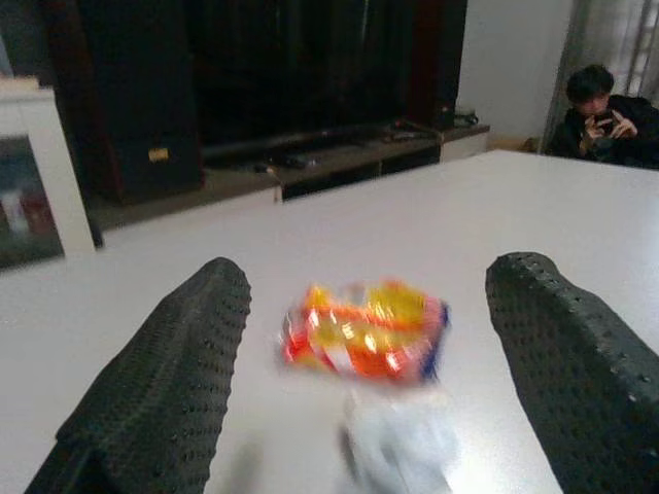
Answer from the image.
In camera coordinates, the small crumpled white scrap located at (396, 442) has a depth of 0.194 meters.
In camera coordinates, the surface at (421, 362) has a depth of 0.249 meters.
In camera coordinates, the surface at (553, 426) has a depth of 0.074 meters.
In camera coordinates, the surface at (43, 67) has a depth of 0.864 meters.
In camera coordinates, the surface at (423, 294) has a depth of 0.329 meters.
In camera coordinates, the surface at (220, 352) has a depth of 0.082 meters.
